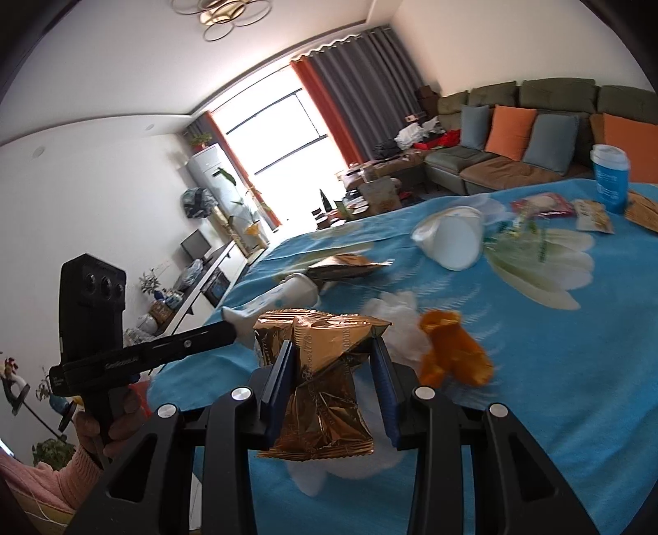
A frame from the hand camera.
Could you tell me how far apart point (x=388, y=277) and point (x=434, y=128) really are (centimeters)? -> 281 centimeters
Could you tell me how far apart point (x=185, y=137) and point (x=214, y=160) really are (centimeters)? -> 82 centimeters
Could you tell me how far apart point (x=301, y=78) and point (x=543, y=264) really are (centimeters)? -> 367 centimeters
